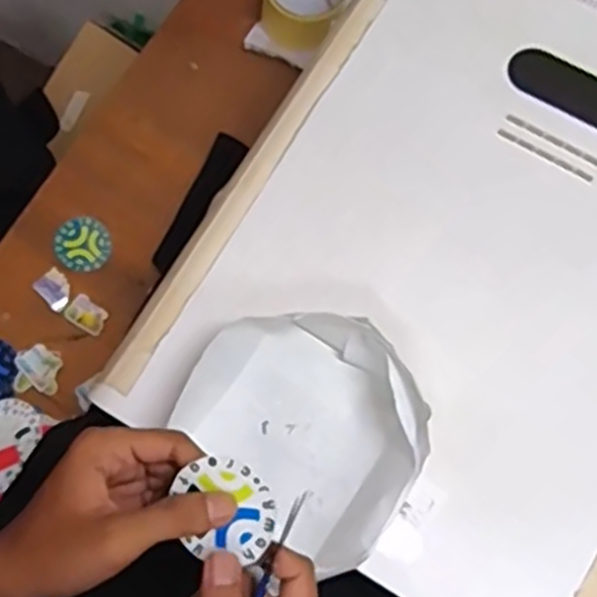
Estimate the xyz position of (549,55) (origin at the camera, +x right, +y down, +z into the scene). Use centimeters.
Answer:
(19.8, -19.4, 69.5)

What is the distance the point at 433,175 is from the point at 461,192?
2.5 centimetres

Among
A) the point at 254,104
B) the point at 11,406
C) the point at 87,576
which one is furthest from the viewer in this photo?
the point at 254,104

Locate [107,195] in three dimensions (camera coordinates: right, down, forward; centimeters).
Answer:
(-19.7, -10.4, 77.6)

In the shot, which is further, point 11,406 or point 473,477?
point 11,406

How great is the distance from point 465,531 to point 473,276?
19.8 cm

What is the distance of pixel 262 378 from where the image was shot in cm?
57.8

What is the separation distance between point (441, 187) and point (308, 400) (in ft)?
0.673

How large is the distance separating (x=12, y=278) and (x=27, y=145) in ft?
0.875

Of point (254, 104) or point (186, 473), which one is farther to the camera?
point (254, 104)

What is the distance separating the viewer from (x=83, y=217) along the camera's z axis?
770 millimetres

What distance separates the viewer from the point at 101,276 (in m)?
0.757

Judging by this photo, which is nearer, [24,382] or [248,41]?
[24,382]

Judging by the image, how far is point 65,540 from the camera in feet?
1.147

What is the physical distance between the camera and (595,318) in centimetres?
62.9

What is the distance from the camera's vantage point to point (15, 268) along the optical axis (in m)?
0.746

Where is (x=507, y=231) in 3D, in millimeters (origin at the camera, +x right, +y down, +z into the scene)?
(159, -49, 644)

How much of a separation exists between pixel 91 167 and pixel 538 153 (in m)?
0.414

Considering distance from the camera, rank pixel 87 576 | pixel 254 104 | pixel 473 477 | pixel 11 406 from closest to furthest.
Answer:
1. pixel 87 576
2. pixel 473 477
3. pixel 11 406
4. pixel 254 104

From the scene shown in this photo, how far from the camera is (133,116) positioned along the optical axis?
0.802 m

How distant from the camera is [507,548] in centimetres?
56.0

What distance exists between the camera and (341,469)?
1.823ft

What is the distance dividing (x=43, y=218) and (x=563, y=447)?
20.35 inches
